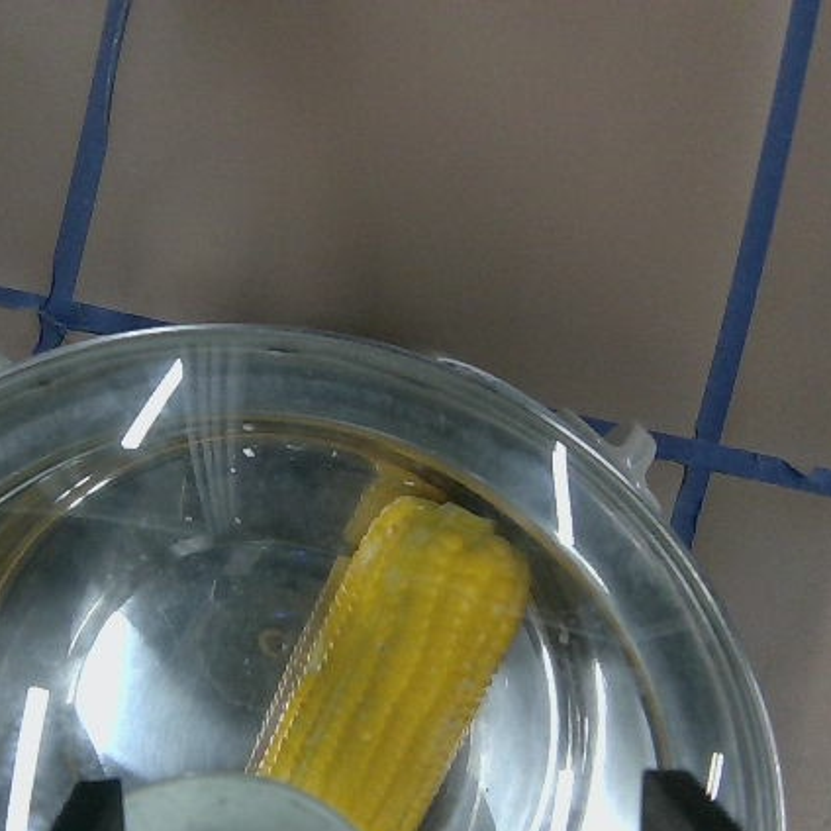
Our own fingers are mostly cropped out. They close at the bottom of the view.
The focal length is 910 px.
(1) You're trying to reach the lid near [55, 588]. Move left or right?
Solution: left
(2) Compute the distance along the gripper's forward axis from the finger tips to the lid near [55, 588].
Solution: about 5.1 inches
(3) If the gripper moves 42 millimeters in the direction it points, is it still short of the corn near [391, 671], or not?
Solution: yes
